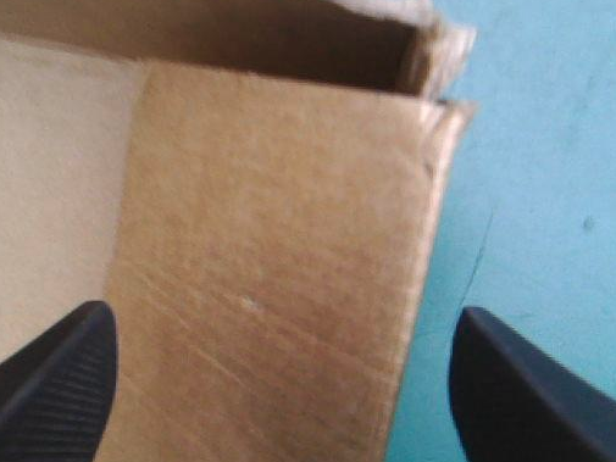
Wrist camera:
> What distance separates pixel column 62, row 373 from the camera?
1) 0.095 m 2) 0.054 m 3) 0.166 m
1
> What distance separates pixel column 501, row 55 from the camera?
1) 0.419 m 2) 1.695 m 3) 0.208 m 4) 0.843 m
3
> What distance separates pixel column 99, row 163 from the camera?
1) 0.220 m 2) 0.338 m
1
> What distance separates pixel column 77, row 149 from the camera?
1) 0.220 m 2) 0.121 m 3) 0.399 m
1
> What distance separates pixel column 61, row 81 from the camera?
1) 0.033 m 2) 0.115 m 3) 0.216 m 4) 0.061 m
3
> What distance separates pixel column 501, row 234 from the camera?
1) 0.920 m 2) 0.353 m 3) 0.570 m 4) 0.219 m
4
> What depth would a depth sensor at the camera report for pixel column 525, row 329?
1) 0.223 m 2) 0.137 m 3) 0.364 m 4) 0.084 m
1
